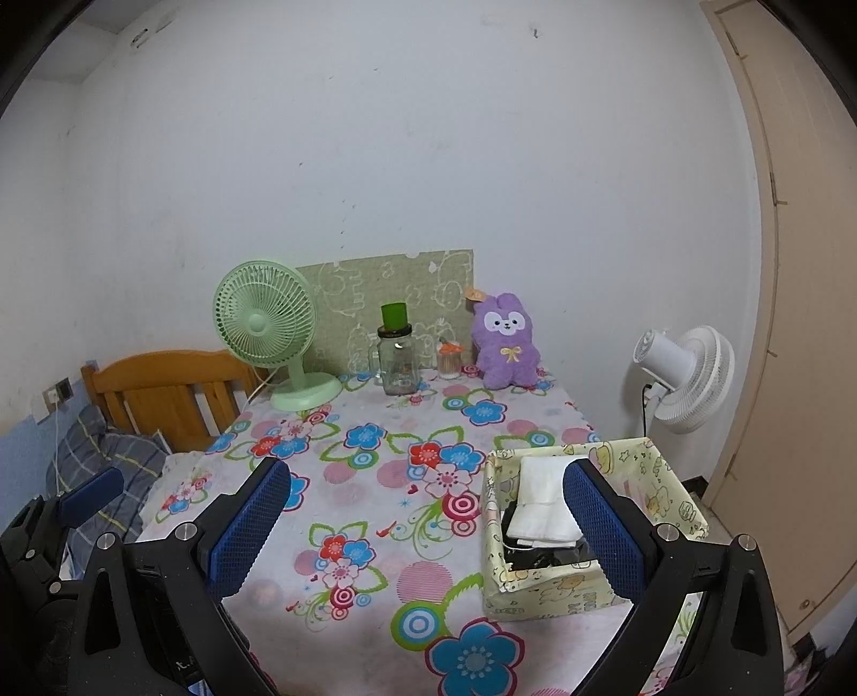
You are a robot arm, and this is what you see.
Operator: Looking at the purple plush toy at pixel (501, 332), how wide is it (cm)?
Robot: Approx. 12.1 cm.
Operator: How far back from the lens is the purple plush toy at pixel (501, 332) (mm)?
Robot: Approx. 684 mm.
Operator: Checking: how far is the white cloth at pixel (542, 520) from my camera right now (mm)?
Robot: Approx. 258 mm.
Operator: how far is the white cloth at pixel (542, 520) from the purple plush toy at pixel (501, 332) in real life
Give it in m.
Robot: Approx. 0.479 m.
